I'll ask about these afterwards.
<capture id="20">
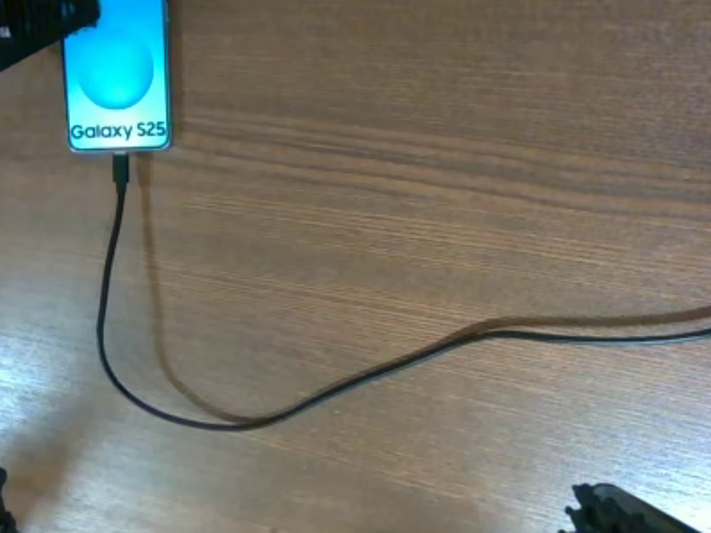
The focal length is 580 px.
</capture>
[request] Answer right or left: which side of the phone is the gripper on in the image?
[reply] right
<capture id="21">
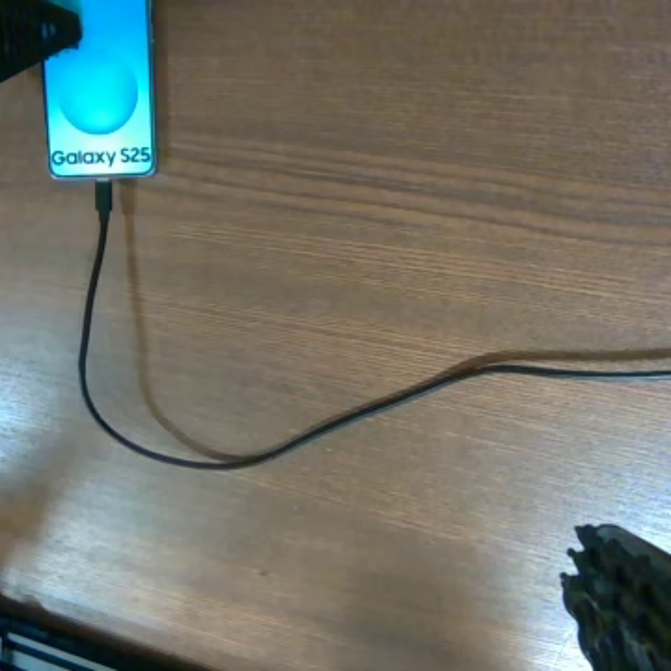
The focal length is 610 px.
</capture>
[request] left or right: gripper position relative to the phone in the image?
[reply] right
